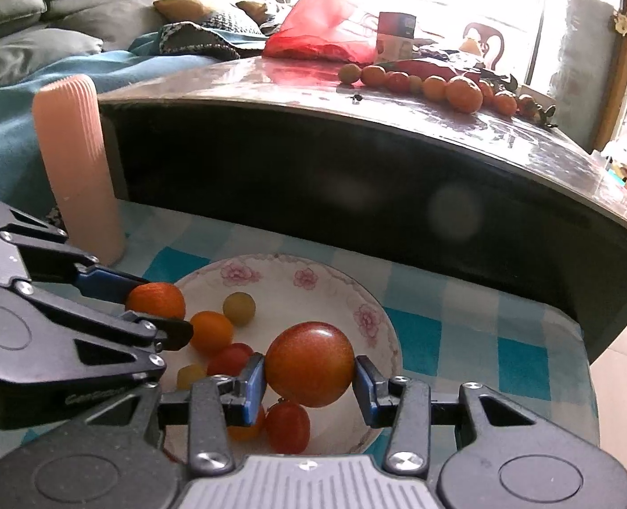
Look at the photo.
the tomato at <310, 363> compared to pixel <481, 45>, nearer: the tomato at <310, 363>
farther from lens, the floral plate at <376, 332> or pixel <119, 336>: the floral plate at <376, 332>
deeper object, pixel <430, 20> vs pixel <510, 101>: pixel <430, 20>
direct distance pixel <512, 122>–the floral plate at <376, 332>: 0.373m
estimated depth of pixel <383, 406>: 0.091m
